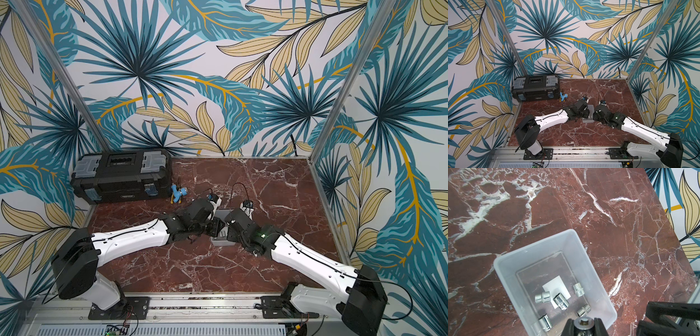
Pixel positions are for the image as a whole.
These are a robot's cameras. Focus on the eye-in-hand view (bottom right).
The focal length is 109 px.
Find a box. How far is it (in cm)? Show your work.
Location: (504, 272)
Edge pixels: (516, 311), (595, 271)
Span in pixels = √((595 - 516)² + (311 - 271)²) = 89 px
Real span ≈ 11.0 cm
Depth = focal length × real span / span in pixels = 109 × 11.0 / 89 = 13.5 cm
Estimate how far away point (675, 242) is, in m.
0.415
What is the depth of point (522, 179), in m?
0.223
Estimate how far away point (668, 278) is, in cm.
35.3
